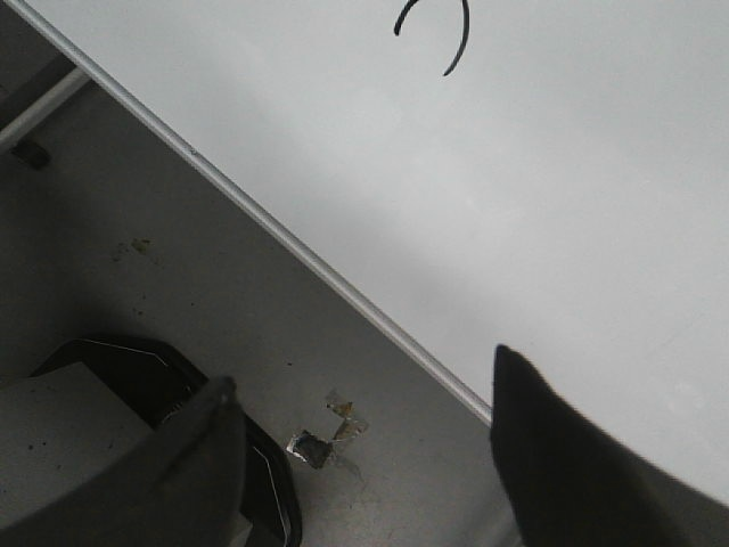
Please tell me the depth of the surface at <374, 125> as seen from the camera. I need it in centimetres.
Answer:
The depth is 37.4 centimetres.
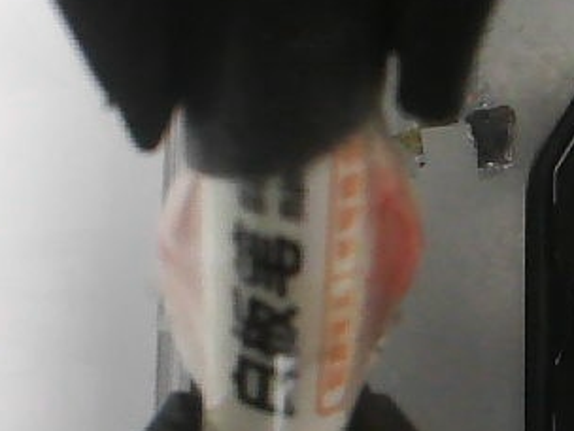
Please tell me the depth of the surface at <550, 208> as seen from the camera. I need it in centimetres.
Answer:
The depth is 95.8 centimetres.
